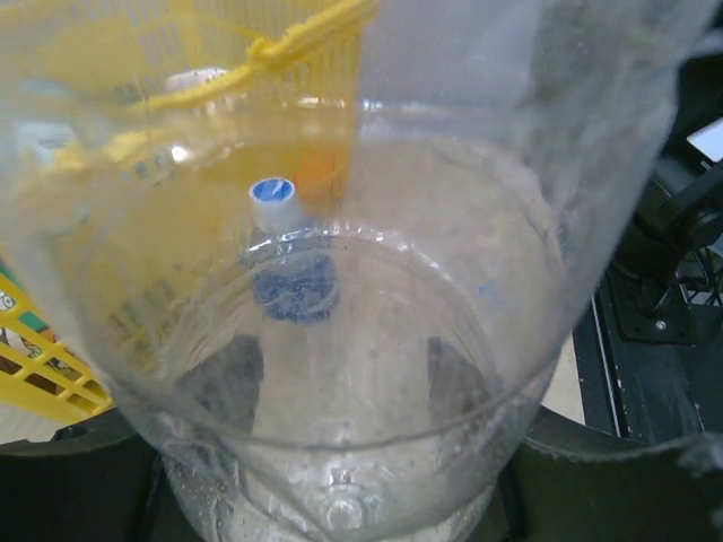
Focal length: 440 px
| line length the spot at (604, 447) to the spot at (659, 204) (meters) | 0.399 |
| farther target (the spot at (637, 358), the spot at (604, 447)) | spot at (637, 358) |
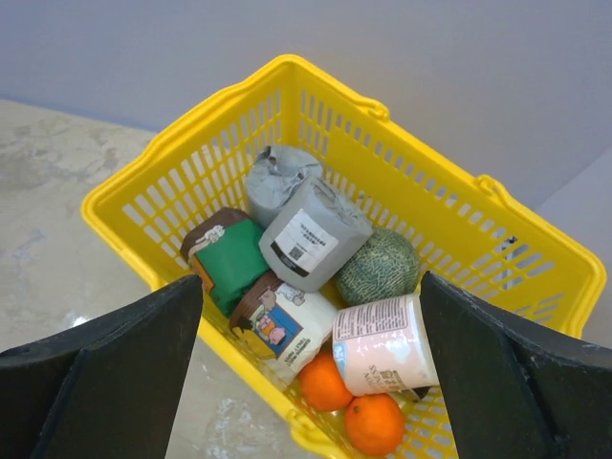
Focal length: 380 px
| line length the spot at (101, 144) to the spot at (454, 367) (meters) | 0.747 |
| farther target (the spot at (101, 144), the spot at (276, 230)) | spot at (101, 144) |
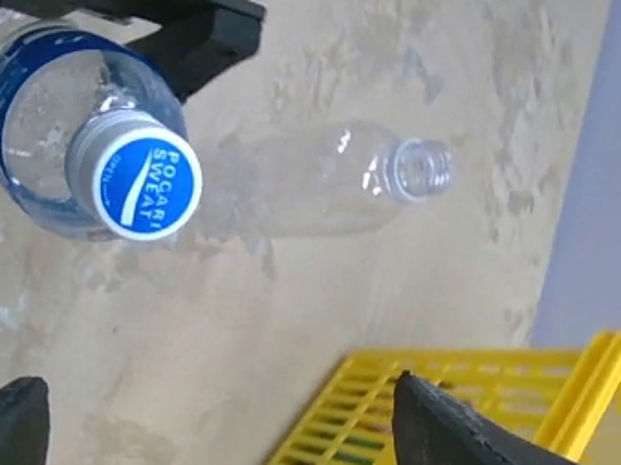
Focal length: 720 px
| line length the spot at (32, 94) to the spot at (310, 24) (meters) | 0.417 |
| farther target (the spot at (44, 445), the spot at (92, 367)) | spot at (92, 367) |
